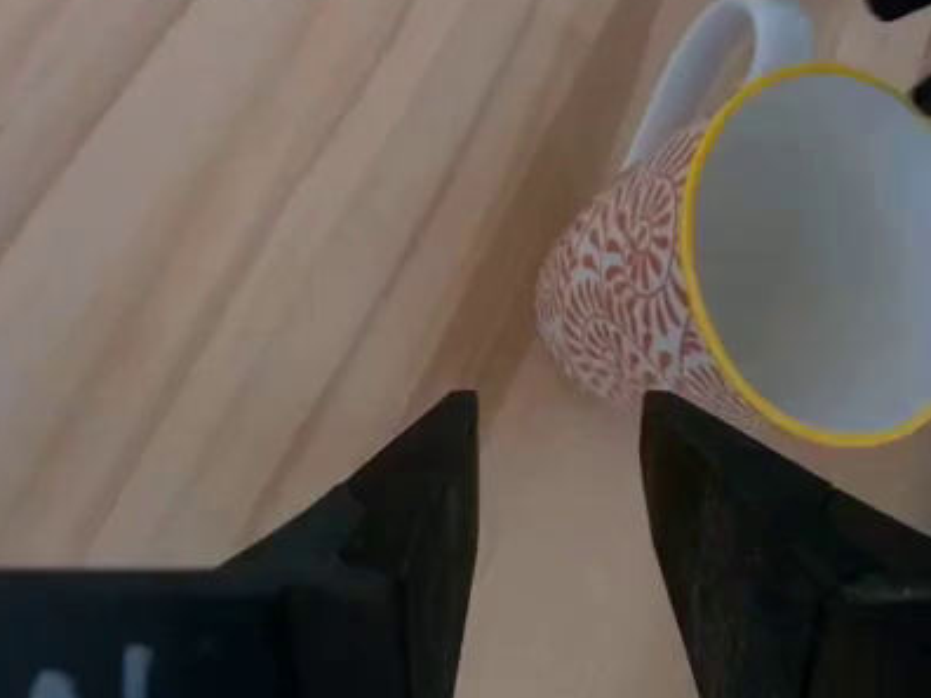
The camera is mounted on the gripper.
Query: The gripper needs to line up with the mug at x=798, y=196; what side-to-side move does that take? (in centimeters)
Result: right 5.9 cm
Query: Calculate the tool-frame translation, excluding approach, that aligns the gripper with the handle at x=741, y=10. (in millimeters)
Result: right 50 mm, then up 60 mm
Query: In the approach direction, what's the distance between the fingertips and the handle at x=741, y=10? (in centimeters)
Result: 11.2 cm
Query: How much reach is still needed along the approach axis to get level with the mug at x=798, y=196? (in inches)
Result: 3.2 in
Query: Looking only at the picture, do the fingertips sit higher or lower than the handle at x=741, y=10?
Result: lower
